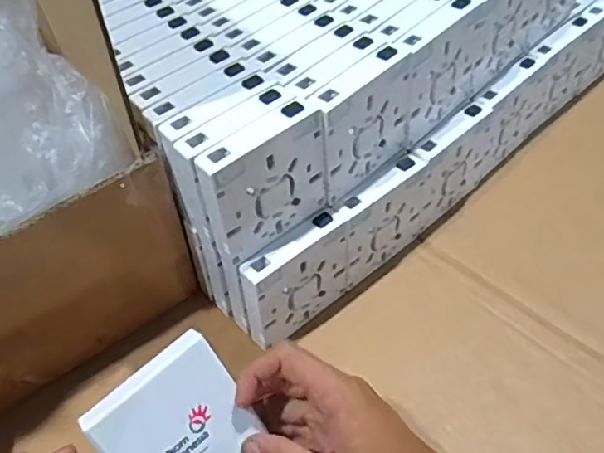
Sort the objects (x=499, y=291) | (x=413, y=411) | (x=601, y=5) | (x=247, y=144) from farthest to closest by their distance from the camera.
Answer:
1. (x=601, y=5)
2. (x=499, y=291)
3. (x=413, y=411)
4. (x=247, y=144)

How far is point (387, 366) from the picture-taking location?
441 mm

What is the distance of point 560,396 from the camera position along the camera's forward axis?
42.4cm

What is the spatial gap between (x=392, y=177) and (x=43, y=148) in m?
0.250

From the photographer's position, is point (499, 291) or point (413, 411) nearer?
point (413, 411)

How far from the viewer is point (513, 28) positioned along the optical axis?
0.515m

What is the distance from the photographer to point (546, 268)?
0.490 m

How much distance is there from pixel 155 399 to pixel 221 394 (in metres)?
0.041

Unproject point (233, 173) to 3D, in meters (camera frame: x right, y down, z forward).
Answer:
(-0.042, -0.032, 0.352)

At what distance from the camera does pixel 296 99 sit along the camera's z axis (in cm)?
37.8

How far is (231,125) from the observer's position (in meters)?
0.365

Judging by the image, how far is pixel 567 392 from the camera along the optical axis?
426 millimetres

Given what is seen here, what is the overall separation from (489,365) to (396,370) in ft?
0.223

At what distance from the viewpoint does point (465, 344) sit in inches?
17.94

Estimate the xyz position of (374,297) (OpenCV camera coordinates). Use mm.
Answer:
(57, 57, 476)

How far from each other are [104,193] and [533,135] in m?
0.434

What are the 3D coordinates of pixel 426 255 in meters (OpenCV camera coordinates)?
(0.105, 0.025, 0.511)

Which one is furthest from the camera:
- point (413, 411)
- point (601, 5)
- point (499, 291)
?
point (601, 5)

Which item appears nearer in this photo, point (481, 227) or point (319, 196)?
point (319, 196)

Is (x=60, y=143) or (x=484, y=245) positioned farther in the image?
(x=484, y=245)

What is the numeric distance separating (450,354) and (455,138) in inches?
6.71

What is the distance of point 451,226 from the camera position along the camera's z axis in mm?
534

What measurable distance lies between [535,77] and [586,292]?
0.194 metres
